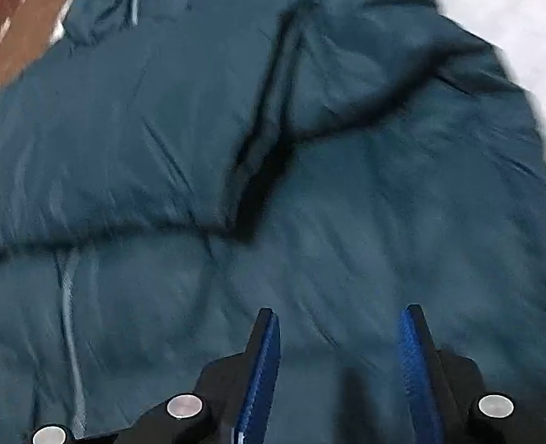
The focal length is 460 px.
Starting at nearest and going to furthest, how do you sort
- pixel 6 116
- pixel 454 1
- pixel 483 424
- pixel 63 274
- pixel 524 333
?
pixel 483 424 → pixel 524 333 → pixel 454 1 → pixel 63 274 → pixel 6 116

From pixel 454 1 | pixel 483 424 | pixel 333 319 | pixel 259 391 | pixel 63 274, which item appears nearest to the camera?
pixel 483 424

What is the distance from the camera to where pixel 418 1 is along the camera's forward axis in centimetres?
19.6

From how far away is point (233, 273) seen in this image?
214mm

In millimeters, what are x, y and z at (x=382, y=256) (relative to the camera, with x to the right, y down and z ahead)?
(43, 14, 179)

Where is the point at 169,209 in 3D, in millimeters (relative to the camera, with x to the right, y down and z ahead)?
(-50, -6, 219)

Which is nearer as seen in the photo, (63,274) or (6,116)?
(63,274)

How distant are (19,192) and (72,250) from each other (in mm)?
63

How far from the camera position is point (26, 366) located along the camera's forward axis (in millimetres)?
278

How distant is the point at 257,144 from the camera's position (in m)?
0.200

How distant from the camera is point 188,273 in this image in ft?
0.746

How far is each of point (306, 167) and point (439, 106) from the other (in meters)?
0.067

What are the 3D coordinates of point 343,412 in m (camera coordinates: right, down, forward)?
(0.026, 0.073, 0.165)

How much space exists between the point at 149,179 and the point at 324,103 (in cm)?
9.5

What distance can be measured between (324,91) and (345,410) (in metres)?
0.136

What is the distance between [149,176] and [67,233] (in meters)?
0.081

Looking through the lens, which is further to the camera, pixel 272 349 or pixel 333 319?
pixel 333 319

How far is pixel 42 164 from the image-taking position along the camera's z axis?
0.281 meters

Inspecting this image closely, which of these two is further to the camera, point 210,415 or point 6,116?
point 6,116

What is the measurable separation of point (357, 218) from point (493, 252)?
2.31 inches

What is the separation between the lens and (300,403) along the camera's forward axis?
0.175m

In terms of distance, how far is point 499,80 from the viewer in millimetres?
177

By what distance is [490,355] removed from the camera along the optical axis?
0.149m
